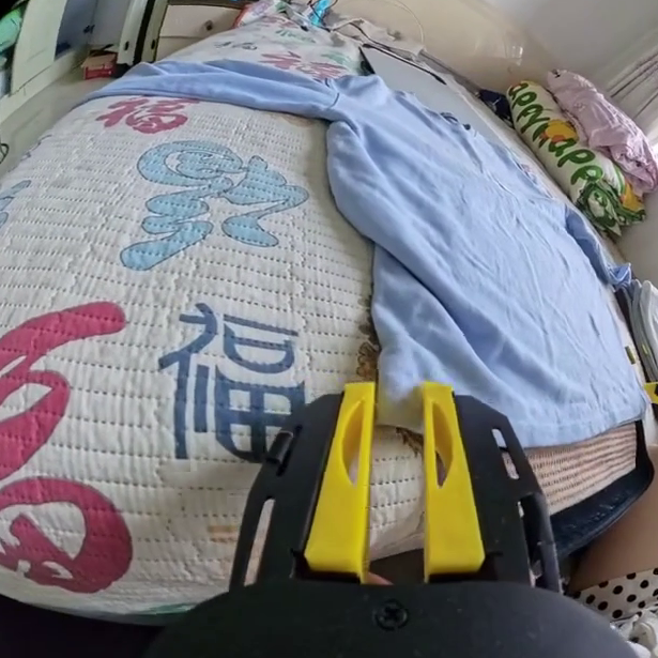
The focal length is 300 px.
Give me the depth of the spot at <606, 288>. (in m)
0.970
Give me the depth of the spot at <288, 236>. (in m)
0.403
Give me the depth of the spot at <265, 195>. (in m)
0.437
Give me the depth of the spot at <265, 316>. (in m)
0.328
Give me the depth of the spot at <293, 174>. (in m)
0.499
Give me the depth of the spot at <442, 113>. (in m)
0.955
